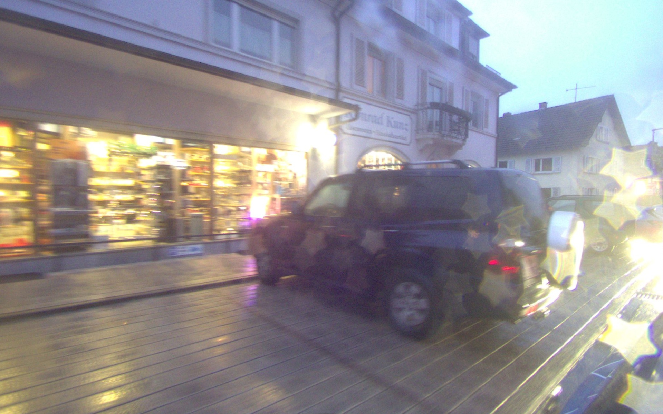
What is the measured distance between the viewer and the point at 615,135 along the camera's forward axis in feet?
98.3

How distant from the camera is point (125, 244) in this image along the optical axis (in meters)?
6.73

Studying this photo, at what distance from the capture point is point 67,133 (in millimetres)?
6268

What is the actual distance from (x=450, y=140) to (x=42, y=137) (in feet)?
41.8

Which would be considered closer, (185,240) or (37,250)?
(37,250)

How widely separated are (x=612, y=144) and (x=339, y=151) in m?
31.2

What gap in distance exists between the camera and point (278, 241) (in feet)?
17.6

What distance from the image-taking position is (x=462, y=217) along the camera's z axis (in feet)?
11.1

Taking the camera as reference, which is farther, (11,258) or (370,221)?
(11,258)

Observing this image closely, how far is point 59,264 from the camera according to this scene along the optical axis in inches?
228

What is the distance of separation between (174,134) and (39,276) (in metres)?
3.34

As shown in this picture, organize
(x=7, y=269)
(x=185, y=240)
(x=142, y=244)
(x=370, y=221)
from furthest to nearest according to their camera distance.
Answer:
(x=185, y=240) > (x=142, y=244) > (x=7, y=269) > (x=370, y=221)

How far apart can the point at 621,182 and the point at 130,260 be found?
1533 inches

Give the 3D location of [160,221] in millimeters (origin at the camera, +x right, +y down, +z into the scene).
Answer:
(-3699, 396, 7597)

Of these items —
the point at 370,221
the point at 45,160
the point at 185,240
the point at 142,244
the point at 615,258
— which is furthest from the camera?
the point at 615,258

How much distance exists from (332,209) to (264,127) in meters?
4.31

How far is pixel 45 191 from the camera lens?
609 centimetres

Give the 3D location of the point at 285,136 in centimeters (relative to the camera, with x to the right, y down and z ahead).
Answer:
(-110, -169, 904)

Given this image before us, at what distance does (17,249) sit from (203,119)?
392 centimetres

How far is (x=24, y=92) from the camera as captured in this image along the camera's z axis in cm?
554

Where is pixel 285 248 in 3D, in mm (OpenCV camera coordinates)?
(-638, 681, 5284)

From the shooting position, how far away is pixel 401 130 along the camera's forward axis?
12454mm

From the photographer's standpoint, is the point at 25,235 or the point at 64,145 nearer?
the point at 25,235
